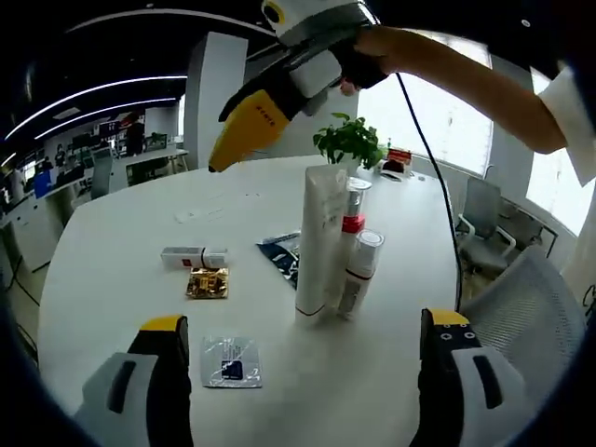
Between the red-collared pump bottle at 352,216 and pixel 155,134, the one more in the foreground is the red-collared pump bottle at 352,216.
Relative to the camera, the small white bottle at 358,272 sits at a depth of 19.0 cm.
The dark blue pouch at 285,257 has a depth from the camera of 33.6 cm.
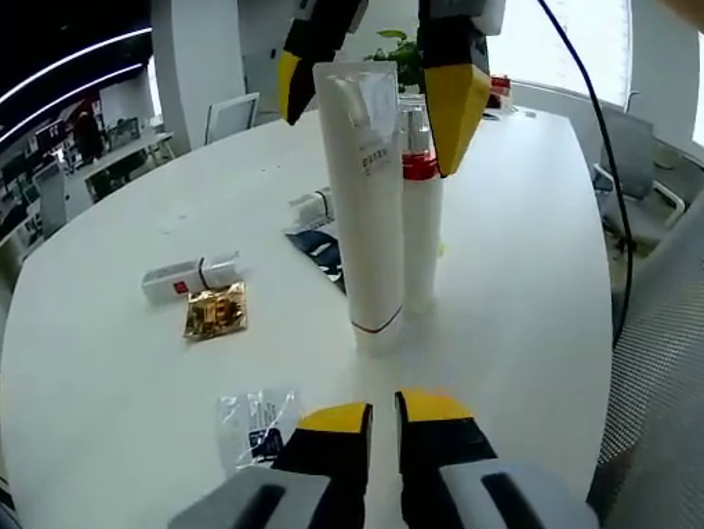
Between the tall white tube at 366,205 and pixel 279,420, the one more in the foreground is the tall white tube at 366,205.
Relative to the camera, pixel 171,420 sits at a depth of 16.9 cm.
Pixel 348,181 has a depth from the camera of 13.3 cm.
